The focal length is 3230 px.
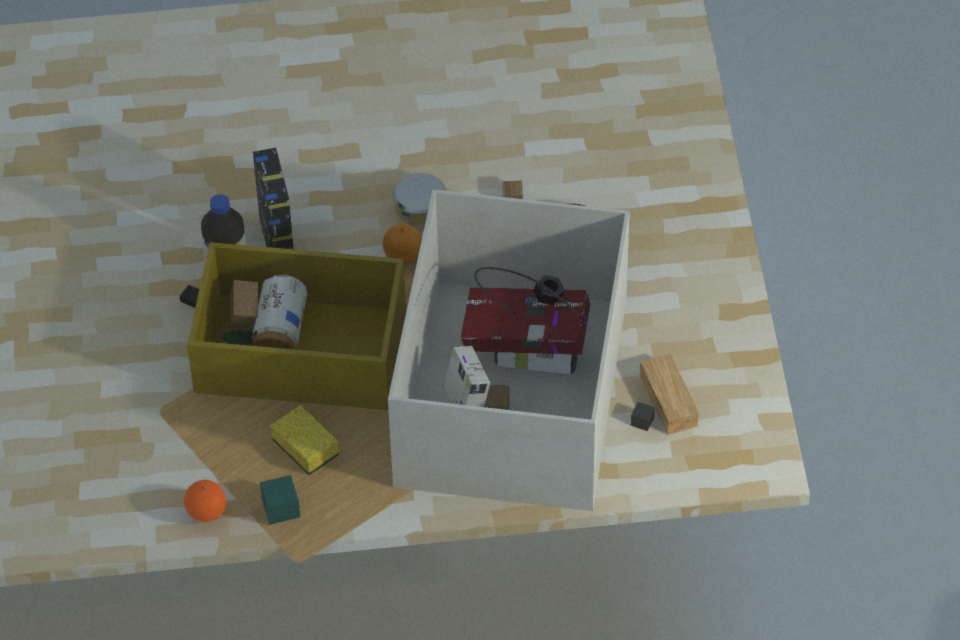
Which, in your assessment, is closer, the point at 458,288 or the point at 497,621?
the point at 458,288

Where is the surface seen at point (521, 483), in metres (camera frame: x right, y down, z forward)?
(0.061, 0.241, 4.760)

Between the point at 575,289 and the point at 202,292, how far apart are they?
581 millimetres

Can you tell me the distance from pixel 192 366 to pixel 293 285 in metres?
0.20

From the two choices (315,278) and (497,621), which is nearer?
(315,278)

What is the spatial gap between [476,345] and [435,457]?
0.23 metres

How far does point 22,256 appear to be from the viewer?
16.747 feet

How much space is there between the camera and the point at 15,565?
474.3cm

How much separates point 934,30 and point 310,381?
202.0cm

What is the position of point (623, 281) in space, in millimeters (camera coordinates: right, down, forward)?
(218, -58, 4904)

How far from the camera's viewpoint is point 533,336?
4.85m

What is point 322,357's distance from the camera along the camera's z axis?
482.3cm

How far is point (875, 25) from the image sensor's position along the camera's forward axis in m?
6.40

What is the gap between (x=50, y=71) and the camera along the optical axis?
5.35 meters

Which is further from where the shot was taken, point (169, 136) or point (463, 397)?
point (169, 136)

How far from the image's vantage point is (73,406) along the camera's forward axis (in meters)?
4.92

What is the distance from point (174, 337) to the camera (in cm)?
500.0
